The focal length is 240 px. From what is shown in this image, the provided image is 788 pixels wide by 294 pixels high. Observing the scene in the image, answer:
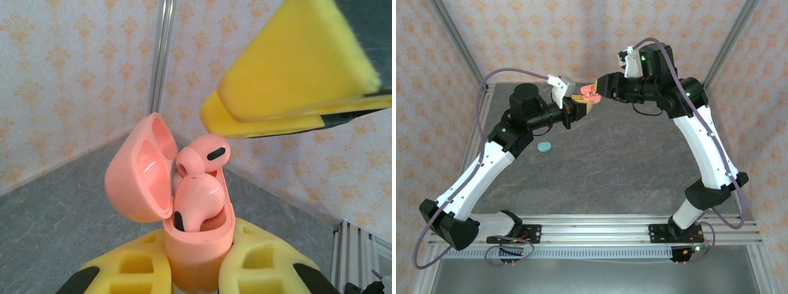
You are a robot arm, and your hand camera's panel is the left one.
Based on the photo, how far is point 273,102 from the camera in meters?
0.070

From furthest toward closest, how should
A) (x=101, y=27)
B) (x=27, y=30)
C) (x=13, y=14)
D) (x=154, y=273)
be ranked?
1. (x=101, y=27)
2. (x=27, y=30)
3. (x=13, y=14)
4. (x=154, y=273)

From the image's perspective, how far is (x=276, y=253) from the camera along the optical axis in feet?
0.214

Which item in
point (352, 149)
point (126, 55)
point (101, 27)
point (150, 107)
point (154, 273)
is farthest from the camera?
point (150, 107)

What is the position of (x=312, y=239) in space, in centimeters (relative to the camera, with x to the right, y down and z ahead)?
(31.7, 24.3, 63.4)

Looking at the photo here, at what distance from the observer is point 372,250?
2.104 ft

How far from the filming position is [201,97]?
0.806 meters

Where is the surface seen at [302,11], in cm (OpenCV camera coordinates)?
(2.8, -3.5, 6.1)

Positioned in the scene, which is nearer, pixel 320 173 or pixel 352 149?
pixel 352 149

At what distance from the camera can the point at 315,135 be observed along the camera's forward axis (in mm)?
665

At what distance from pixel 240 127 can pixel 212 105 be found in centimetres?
1.6

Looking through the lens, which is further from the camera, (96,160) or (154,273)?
(96,160)

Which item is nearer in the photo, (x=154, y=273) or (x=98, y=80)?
(x=154, y=273)

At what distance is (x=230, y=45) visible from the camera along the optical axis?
68.8 cm

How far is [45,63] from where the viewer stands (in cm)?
51.2

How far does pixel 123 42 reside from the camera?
0.665 metres

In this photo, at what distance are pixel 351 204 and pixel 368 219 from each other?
0.059 metres

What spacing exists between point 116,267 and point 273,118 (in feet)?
0.202

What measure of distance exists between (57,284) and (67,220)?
13.7cm

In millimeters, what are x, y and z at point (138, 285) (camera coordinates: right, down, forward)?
(-13, 33, 57)

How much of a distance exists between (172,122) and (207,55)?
284mm

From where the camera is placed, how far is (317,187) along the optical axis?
72.2 cm

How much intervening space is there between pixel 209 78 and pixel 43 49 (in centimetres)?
45.1
